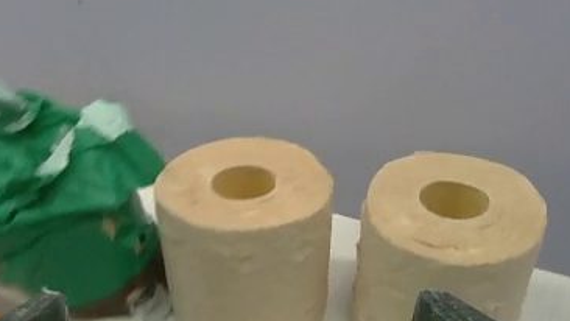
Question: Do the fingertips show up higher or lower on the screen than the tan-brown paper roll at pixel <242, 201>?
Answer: lower

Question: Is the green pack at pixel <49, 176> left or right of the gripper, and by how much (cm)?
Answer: 11.8 left

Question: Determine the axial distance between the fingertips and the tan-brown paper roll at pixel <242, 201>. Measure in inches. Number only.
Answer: 6.4

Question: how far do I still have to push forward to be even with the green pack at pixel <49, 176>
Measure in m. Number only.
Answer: 0.171

